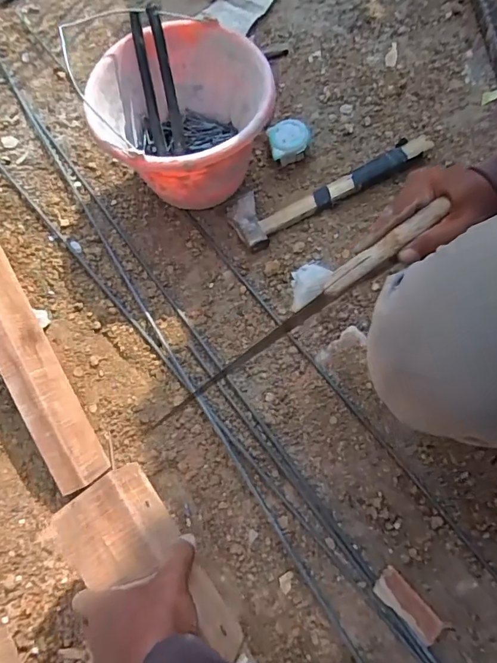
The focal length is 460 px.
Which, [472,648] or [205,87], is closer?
[472,648]

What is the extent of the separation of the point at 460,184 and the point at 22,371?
521 mm

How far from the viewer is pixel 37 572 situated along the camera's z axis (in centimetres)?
57.3

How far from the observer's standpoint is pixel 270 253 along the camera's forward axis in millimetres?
688

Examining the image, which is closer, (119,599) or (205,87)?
(119,599)

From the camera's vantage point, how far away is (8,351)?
564 millimetres

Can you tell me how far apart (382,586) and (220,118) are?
2.280 feet

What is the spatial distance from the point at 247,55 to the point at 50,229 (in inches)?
15.52

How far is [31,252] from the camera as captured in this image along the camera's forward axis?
2.384 ft

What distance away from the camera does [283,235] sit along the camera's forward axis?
693 millimetres

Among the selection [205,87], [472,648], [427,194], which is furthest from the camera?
[205,87]

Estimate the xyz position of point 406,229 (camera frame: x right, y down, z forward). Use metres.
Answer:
(0.146, -0.095, 0.428)

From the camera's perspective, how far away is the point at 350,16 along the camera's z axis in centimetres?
84.1

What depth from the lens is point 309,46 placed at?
0.828m

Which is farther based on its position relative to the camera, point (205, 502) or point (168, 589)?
point (205, 502)

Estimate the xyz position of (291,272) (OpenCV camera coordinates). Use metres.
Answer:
(0.063, -0.085, 0.674)

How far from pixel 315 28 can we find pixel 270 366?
0.636m

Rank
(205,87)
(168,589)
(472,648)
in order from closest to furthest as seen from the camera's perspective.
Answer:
1. (168,589)
2. (472,648)
3. (205,87)

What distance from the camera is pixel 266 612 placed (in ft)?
1.805

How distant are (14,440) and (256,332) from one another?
36.2 cm

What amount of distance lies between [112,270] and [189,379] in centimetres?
21.0

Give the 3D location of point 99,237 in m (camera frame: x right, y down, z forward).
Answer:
(-0.234, -0.147, 0.724)

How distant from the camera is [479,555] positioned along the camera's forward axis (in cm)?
55.0
